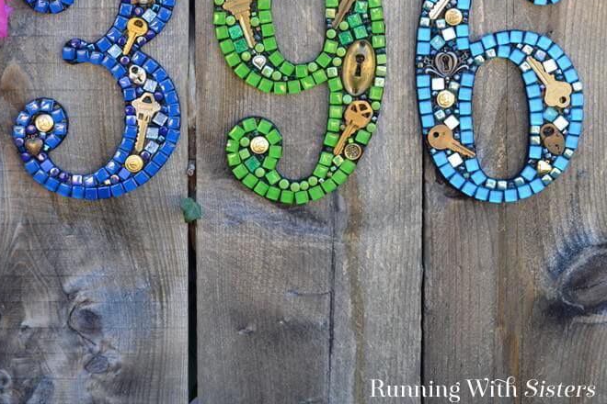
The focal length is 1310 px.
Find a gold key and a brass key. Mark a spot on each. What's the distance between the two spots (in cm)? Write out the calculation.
Gold key: pixel (144, 117), depth ≈ 118.8 cm
Brass key: pixel (353, 121), depth ≈ 118.8 cm
Offset across the image ≈ 18.9 cm
Depth offset = 118.8 - 118.8 = 0.0 cm
Straight-line distance = sqrt(offset across the image^2 + depth offset^2) = sqrt(18.9^2 + 0.0^2) = 18.9 cm
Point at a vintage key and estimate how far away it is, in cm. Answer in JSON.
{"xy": [241, 12], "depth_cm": 118.4}
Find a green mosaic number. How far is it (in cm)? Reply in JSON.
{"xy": [283, 77], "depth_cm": 119.0}
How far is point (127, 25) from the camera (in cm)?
118.6
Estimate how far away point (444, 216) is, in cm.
120.9
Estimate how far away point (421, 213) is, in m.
1.206
